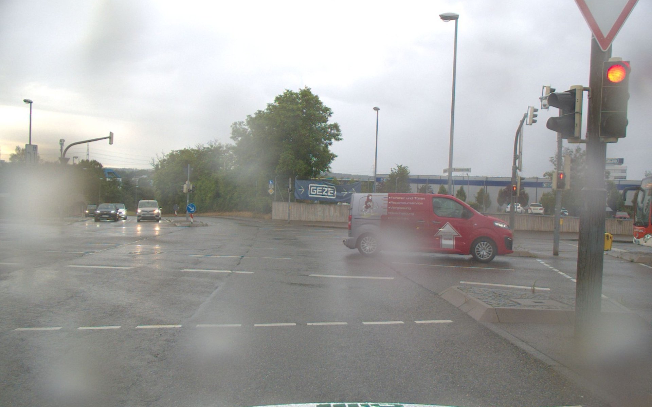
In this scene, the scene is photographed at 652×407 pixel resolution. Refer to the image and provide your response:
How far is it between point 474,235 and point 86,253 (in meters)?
11.7

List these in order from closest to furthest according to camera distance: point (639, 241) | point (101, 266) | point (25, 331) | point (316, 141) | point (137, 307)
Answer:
point (25, 331) → point (137, 307) → point (101, 266) → point (639, 241) → point (316, 141)

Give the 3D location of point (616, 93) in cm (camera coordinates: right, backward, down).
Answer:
(317, -610, -113)

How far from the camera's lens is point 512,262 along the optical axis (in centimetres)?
1563

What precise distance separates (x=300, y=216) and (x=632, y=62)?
3926cm

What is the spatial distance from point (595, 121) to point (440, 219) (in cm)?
950

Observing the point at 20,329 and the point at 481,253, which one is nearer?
the point at 20,329

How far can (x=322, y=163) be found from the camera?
163 ft

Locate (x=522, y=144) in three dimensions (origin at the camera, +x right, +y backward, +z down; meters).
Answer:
(10.87, -31.25, -3.04)

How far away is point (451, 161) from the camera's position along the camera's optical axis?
19.9 meters

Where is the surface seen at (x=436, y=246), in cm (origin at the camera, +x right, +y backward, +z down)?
(302, -1574, 127)

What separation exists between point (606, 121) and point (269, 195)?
47670 millimetres

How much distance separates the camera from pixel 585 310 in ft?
20.9

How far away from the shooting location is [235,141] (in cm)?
6689

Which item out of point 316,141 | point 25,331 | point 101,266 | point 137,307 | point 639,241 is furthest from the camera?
point 316,141

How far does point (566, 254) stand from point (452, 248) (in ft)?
18.7

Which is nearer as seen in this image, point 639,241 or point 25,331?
point 25,331

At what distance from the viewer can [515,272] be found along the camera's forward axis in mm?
13126

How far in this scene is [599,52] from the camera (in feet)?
20.8

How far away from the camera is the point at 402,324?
7001mm

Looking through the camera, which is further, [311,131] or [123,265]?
[311,131]

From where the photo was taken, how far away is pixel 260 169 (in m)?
52.2

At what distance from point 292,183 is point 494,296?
42.0 m
